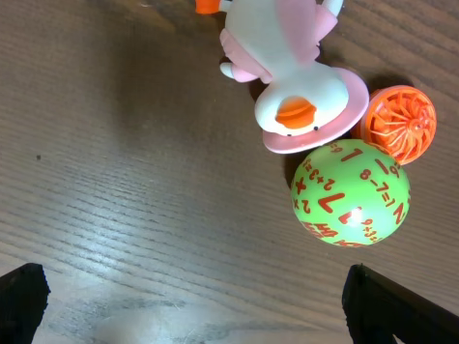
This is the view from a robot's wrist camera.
Prompt: How far back from the lens is the green numbered ball at [349, 186]?
(1) 0.166 metres (2) 0.350 metres
Response: (1)

Prompt: Which way should I jog the tool to line it up with the green numbered ball at [349, 186], left or right?
(1) right (2) left
Response: (1)

Prompt: How far must the arm move sideways so the gripper is aligned with the pink-and-white duck toy at [313, 100]?
(1) right 0.067 metres (2) left 0.067 metres
Response: (1)

Prompt: How far ahead of the fingertips, along the approach axis, is the pink-and-white duck toy at [313, 100]?
(1) 0.095 metres (2) 0.158 metres
Response: (1)

Prompt: The pink-and-white duck toy at [313, 100]: how far above or below the gripper axis, as the wrist camera sees it?
(1) up 0.032 metres (2) down 0.032 metres
Response: (1)

